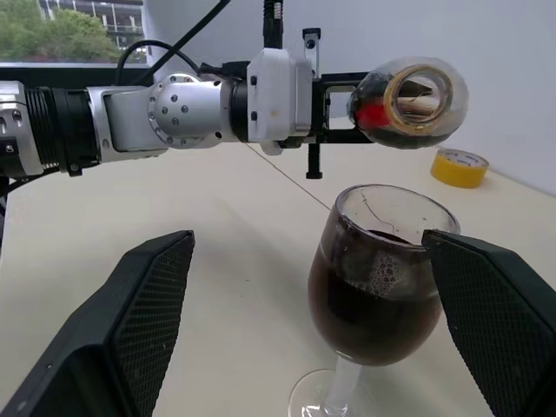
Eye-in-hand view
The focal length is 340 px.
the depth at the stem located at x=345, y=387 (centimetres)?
roughly 24.0cm
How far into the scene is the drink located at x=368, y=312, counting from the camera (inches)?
roughly 6.8in
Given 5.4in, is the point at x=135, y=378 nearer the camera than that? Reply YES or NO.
YES
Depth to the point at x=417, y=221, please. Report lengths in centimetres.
roughly 19.1cm
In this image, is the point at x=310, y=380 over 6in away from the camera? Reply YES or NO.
YES
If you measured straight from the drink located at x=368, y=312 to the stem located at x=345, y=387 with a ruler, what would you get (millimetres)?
roughly 101mm
